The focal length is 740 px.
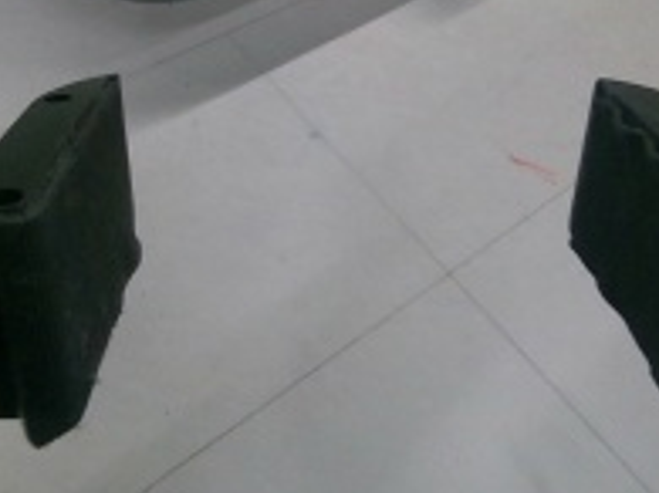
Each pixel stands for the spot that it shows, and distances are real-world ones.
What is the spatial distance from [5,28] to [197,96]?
59mm

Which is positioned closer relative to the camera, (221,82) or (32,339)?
(32,339)

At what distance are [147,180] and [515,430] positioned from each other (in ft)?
0.34

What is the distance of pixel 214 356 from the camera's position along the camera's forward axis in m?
0.16

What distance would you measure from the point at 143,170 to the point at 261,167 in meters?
0.03

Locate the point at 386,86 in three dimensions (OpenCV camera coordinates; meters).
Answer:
(0.016, -0.045, 0.203)

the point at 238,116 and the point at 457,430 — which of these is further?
the point at 238,116

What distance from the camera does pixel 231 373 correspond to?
15.7 centimetres

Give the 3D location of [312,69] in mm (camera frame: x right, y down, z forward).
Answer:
(-5, -50, 203)

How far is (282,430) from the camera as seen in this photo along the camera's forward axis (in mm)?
152

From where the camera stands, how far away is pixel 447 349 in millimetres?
166

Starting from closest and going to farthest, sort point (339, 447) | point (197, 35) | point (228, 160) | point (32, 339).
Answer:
point (32, 339) < point (339, 447) < point (228, 160) < point (197, 35)

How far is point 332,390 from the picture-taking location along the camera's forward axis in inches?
6.23

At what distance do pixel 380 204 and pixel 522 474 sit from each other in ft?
0.23

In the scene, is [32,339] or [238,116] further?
[238,116]

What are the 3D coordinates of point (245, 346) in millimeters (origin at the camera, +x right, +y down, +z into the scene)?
(-18, 21, 161)

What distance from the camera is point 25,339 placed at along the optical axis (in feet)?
0.26

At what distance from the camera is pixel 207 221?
0.572 feet

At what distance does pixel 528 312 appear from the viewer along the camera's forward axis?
6.84 inches

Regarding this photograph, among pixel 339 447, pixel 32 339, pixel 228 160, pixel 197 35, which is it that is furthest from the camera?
pixel 197 35

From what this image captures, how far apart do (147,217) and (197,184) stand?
0.01 m

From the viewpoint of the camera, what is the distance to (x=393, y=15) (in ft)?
0.71

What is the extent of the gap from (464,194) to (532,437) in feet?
0.20
